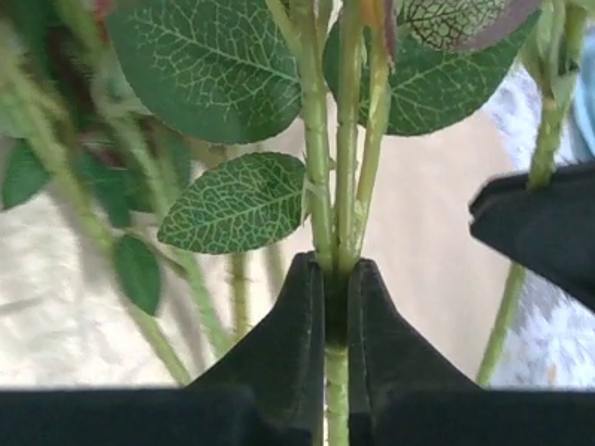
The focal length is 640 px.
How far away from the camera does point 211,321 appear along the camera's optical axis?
0.282 metres

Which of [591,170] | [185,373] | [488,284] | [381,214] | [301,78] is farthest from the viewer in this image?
[488,284]

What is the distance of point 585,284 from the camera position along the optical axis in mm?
173

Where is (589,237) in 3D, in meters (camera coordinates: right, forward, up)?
(0.079, 0.167, -0.004)

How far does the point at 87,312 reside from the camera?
0.824 feet

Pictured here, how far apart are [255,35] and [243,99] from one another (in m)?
0.013

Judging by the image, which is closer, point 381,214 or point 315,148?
point 315,148

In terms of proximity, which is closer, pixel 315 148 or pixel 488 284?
pixel 315 148

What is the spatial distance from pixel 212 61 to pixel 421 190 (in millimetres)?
302

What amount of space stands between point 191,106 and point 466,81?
0.056m

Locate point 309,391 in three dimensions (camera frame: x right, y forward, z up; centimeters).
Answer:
(0.2, 7.7, -2.0)

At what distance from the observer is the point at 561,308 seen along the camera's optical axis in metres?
0.582

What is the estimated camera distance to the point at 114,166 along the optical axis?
23.7 centimetres

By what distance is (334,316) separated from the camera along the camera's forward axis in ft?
0.351

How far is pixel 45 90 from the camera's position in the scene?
22.2 cm

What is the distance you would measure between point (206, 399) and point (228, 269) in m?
0.262

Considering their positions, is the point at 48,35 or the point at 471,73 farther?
the point at 48,35

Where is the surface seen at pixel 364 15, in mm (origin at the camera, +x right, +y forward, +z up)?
(12, 111, 37)

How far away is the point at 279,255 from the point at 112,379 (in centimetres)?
9.4

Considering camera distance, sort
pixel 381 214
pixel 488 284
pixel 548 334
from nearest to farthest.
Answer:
pixel 381 214, pixel 488 284, pixel 548 334

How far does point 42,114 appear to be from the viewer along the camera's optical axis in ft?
0.736

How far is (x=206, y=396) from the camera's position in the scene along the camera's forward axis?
1.38 inches

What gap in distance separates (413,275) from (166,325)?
0.191 meters
